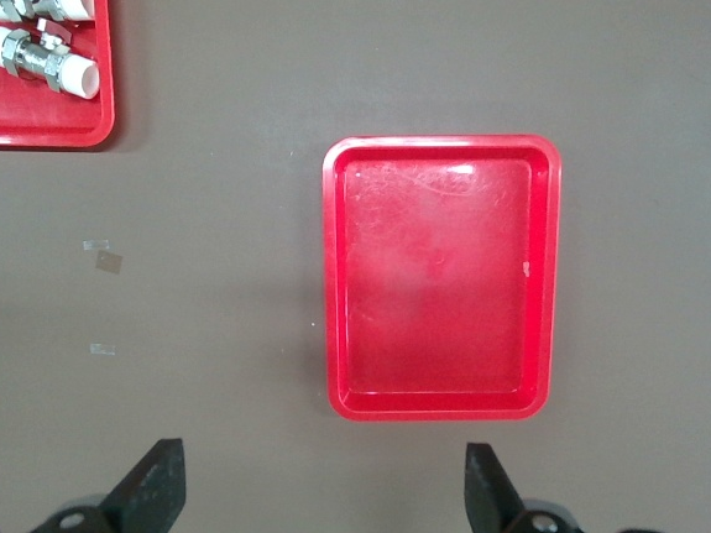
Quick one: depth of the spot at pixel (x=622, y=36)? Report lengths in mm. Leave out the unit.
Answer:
531
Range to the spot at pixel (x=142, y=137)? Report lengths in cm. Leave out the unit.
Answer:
56.2
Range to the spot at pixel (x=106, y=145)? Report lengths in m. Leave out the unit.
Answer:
0.564
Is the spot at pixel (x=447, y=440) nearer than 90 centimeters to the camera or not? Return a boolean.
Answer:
True
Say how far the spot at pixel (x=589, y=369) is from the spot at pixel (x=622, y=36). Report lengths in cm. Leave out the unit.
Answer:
38.8
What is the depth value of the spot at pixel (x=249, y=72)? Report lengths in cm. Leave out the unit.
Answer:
54.9
